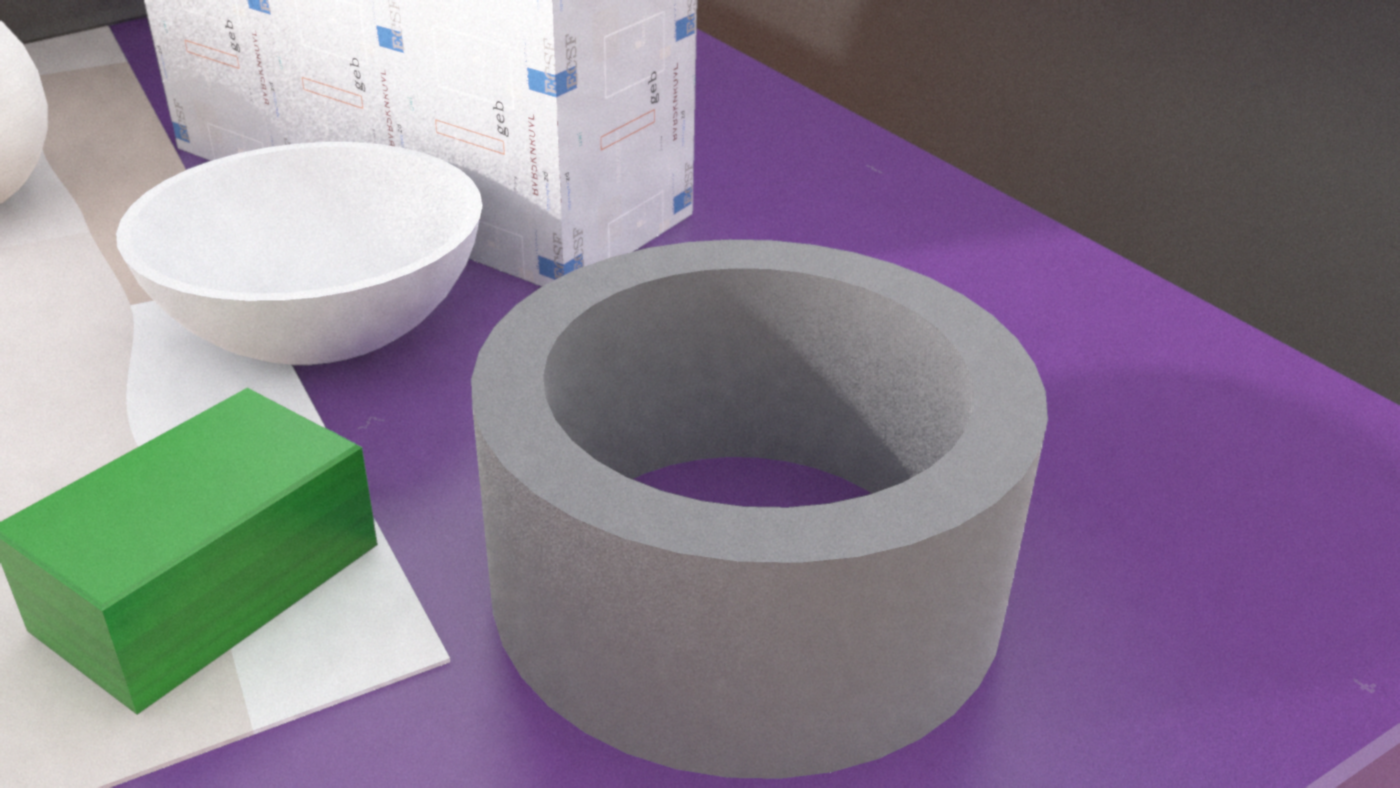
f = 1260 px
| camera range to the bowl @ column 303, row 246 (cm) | 34 |
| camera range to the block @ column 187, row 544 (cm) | 21 |
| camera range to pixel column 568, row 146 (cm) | 32 |
